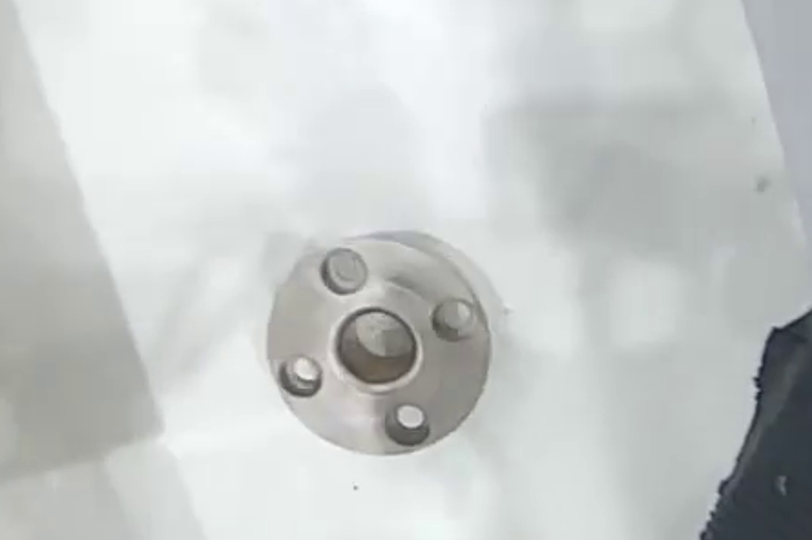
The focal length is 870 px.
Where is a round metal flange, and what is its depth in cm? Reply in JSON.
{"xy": [380, 329], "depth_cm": 21.9}
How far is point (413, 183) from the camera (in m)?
0.232
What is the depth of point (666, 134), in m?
0.217
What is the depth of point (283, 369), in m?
0.227
